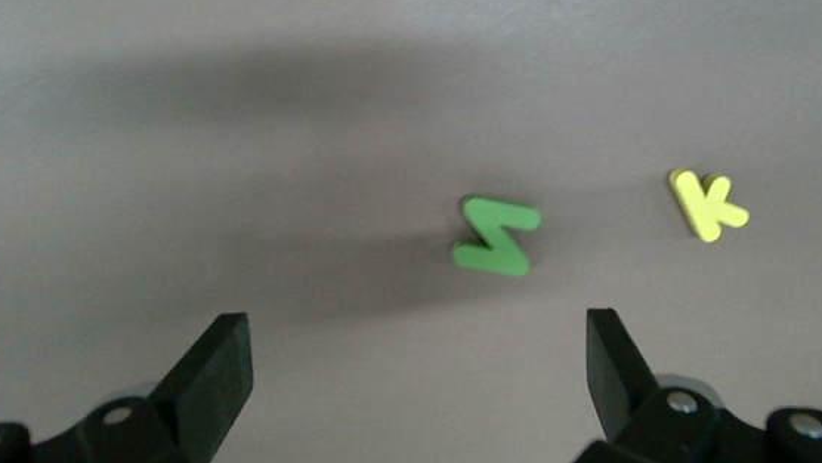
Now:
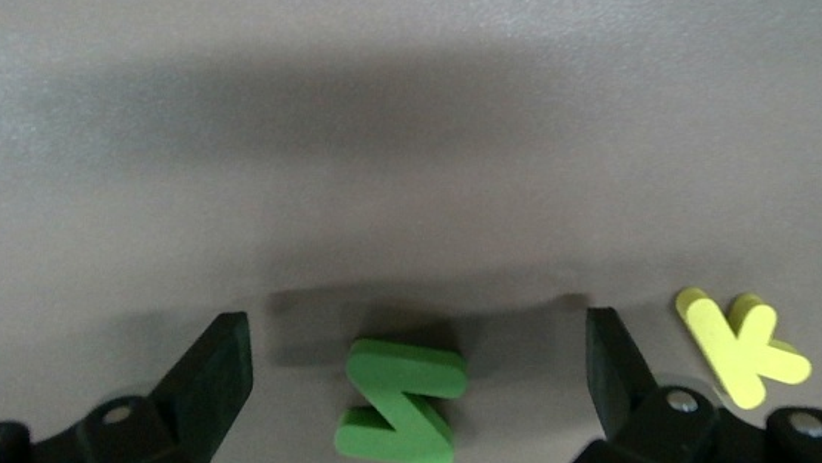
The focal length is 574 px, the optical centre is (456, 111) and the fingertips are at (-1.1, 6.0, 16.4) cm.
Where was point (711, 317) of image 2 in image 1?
[691, 183]
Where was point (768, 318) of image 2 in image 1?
[725, 185]
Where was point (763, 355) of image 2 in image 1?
[721, 209]
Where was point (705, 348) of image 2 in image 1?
[685, 203]
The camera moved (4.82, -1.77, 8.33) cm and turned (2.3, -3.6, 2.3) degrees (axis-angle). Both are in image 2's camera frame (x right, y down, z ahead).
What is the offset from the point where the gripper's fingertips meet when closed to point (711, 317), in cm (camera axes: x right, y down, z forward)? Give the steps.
In image 1: (691, 183)
Lens distortion: small
Without the rotation = (691, 183) rotated by (-2.3, 3.6, -2.3) degrees = (739, 198)
Parallax in y = 198 - 317 = -119 px
Pixels from centre = 198 - 111 = 87 px
Depth = (focal length * move down - pixels from centre * move ahead) / parallax = (574 * (-1.77) - 87 * 8.33) / (-119) = (-1015.98 - 724.71) / (-119) = -1740.69 / (-119) = 14.6 cm
Right of the camera = (x - centre x) * depth / focal length = (711 - 456) * 14.6 / 574 = 6.5 cm
Down from the camera = (y - centre y) * depth / focal length = (317 - 111) * 14.6 / 574 = 5.2 cm
Offset = (right, down, depth) - fingertips = (6.5, 5.2, 14.6) - (-1.1, 6.0, 16.4) = (7.6, -0.8, -1.8) cm
Would the fingertips close on that exact spot? no
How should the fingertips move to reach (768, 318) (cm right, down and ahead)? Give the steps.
In image 1: (725, 185)
Lens distortion: small
Without the rotation = (725, 185) rotated by (-2.3, 3.6, -2.3) degrees = (775, 199)
Parallax in y = 199 - 318 = -119 px
Pixels from centre = 199 - 111 = 88 px
Depth = (focal length * move down - pixels from centre * move ahead) / parallax = (574 * (-1.77) - 88 * 8.33) / (-119) = (-1015.98 - 733.04) / (-119) = -1749.02 / (-119) = 14.7 cm
Right of the camera = (x - centre x) * depth / focal length = (768 - 456) * 14.7 / 574 = 8.0 cm
Down from the camera = (y - centre y) * depth / focal length = (318 - 111) * 14.7 / 574 = 5.3 cm
Offset = (right, down, depth) - fingertips = (8.0, 5.3, 14.7) - (-1.1, 6.0, 16.4) = (9.1, -0.7, -1.7) cm
Would the fingertips close on that exact spot? no
